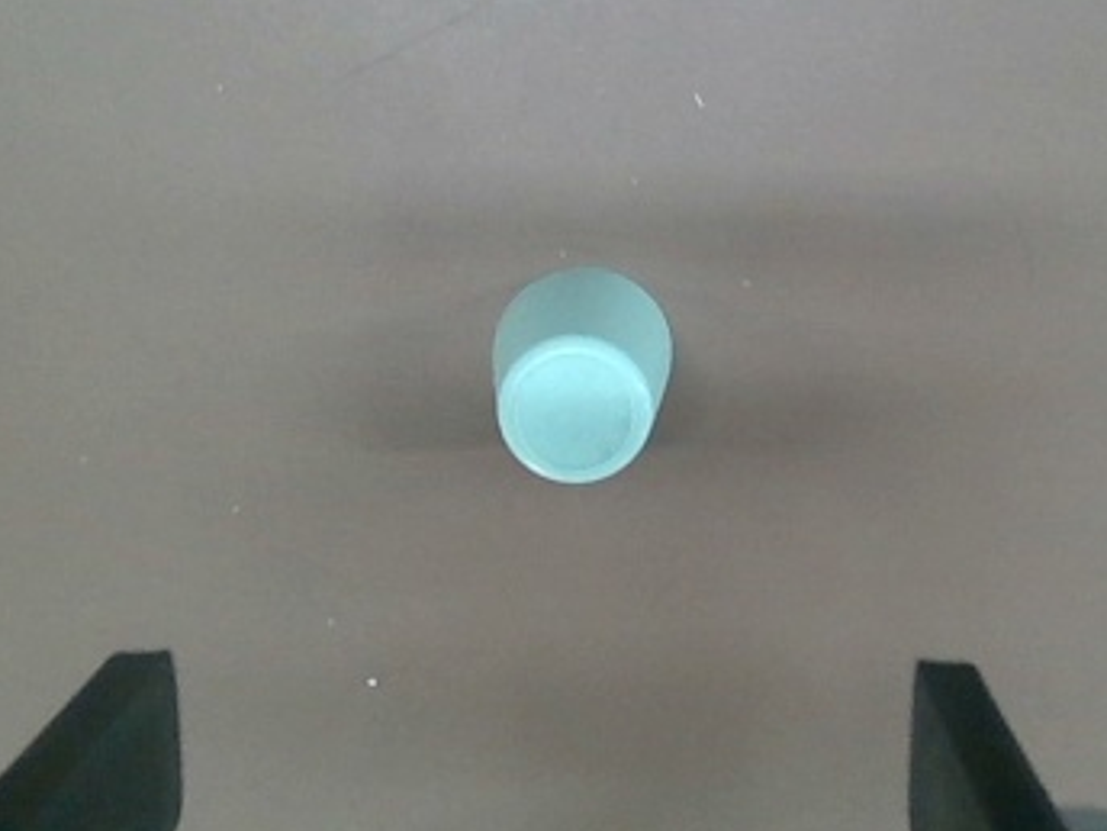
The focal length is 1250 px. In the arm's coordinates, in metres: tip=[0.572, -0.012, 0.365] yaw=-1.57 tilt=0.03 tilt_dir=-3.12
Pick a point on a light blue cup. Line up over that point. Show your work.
Light blue cup: at (584, 346)
Going straight down, the gripper lands at: (604, 253)
Offset right in the picture ~ -0.007 m
Offset up in the picture ~ -0.020 m
Picture right, in the arm's axes = (cos(yaw), sin(yaw)) = (cos(-1.57), sin(-1.57)) = (0.001, -1.000)
Picture up, in the arm's axes = (-sin(yaw), cos(yaw)) = (1.000, 0.001)
Move = offset right * picture right + offset up * picture up = -0.007 * (0.001, -1.000) + (-0.020) * (1.000, 0.001) = (-0.020, 0.007) m
New position = tip + move = (0.572, -0.012) + (-0.020, 0.007) = (0.552, -0.005) m
Distance to move = sqrt((-0.020)**2 + 0.007**2) = 0.021 m
Already lined up (within 0.02 m)? 0.021 >= 0.02, so no
